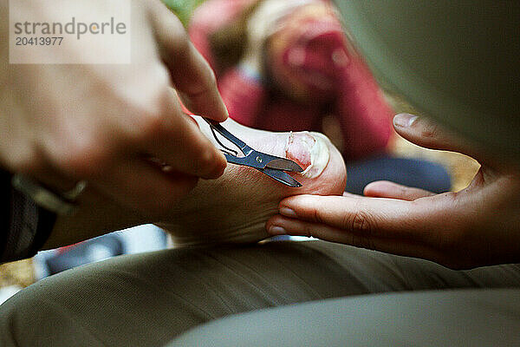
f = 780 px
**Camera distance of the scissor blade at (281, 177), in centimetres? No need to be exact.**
About 40 centimetres.

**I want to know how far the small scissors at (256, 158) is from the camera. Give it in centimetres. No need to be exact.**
The small scissors at (256, 158) sits about 38 centimetres away.

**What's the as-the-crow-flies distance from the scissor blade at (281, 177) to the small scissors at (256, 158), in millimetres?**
Looks like 22 millimetres.

